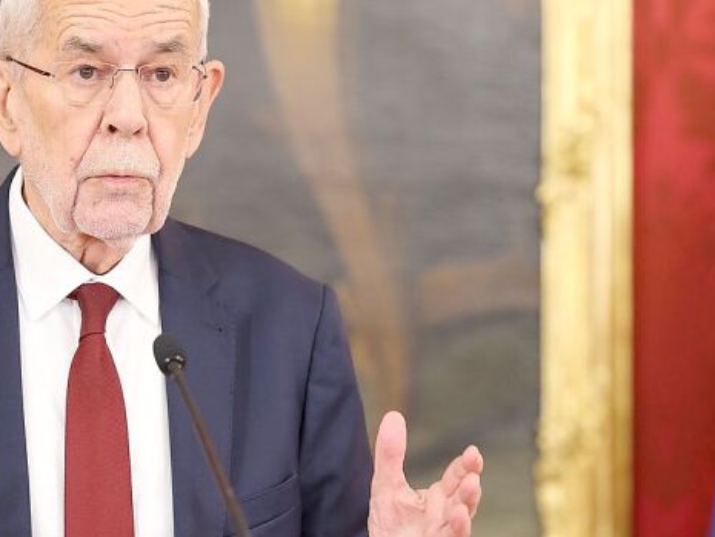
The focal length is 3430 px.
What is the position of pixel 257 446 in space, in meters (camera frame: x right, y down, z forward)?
(-0.12, 0.21, 4.12)

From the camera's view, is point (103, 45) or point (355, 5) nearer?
point (103, 45)

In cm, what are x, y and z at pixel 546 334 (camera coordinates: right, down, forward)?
(32, 11, 583)

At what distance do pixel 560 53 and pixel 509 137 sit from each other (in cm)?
17

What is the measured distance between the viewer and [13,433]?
3904 mm

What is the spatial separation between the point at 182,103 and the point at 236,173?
1.66m

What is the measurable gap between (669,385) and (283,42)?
89cm

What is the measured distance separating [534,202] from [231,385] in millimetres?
1803

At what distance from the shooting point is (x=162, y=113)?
4092mm

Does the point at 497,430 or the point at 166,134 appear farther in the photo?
the point at 497,430

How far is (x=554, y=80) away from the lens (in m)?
5.87

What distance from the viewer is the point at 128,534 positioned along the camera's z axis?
3835 millimetres

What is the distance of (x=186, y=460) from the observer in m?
3.99

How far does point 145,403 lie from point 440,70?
1.90 meters

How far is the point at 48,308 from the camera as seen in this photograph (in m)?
4.08

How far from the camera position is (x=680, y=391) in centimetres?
592

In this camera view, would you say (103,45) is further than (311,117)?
No

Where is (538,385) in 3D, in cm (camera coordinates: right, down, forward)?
(31, 20, 584)

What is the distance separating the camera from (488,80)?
19.3 feet

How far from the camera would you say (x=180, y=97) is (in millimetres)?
4112

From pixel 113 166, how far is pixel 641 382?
2086 mm
